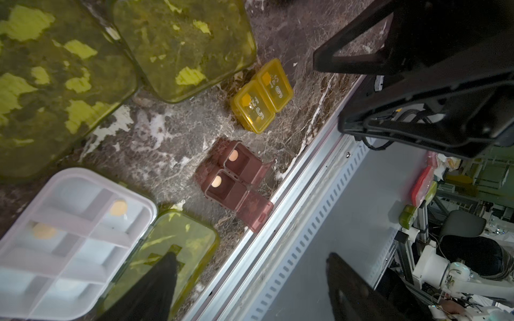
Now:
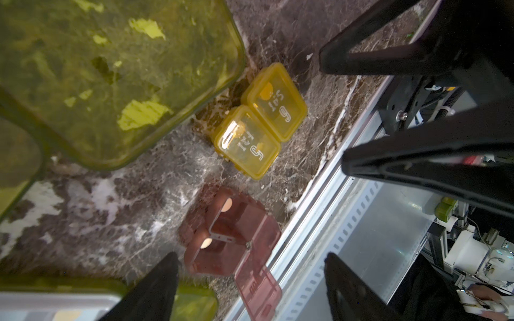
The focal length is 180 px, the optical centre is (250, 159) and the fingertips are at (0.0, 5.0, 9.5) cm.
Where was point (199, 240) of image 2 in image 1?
[211, 177]
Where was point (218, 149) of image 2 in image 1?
[234, 105]
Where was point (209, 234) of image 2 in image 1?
[222, 167]
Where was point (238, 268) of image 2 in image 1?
[239, 204]
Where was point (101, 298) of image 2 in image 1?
[145, 199]
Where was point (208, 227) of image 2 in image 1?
[221, 163]
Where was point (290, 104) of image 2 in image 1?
[282, 86]
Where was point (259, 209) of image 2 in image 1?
[258, 161]
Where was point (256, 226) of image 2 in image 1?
[255, 172]
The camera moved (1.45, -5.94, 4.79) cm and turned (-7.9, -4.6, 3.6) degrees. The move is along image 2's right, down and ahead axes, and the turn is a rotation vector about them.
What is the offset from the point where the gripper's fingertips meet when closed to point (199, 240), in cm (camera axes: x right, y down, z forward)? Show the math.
Same point in image 1: (211, 177)
Lens distortion: small
With the camera's turn undone = (211, 177) rotated by (7.9, 4.6, -3.6) degrees = (226, 154)
Shift in y = 154 - 240 = -86 px
Pixels from centre = 154 - 159 = -5 px
Depth = (focal length · move down - pixels from centre · move ahead) / shift = (180 · (-5.94) - (-5) · 4.79) / (-86) = (-1069.2 - (-23.95)) / (-86) = -1045.25 / (-86) = 12.2 cm
Right of the camera ≈ -3.5 cm
Down from the camera ≈ 5.1 cm
Offset = (right, down, depth) - fingertips = (-3.5, 5.1, 12.2) - (0.0, 5.0, 9.5) = (-3.5, 0.1, 2.7) cm
Between the fingers? no
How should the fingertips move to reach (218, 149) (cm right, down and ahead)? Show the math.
Same point in image 1: (234, 105)
Lens distortion: small
With the camera's turn undone = (234, 105) rotated by (7.9, 4.6, -3.6) degrees = (244, 78)
Shift in y = 78 - 149 = -71 px
Pixels from centre = 78 - 159 = -81 px
Depth = (focal length · move down - pixels from centre · move ahead) / shift = (180 · (-5.94) - (-81) · 4.79) / (-71) = (-1069.2 - (-387.99)) / (-71) = -681.21 / (-71) = 9.6 cm
Right of the camera = (x - centre x) · depth / focal length = (218 - 250) · 9.6 / 180 = -1.7 cm
Down from the camera = (y - centre y) · depth / focal length = (149 - 159) · 9.6 / 180 = -0.5 cm
Offset = (right, down, depth) - fingertips = (-1.7, -0.5, 9.6) - (0.0, 5.0, 9.5) = (-1.7, -5.5, 0.1) cm
Between the fingers? no
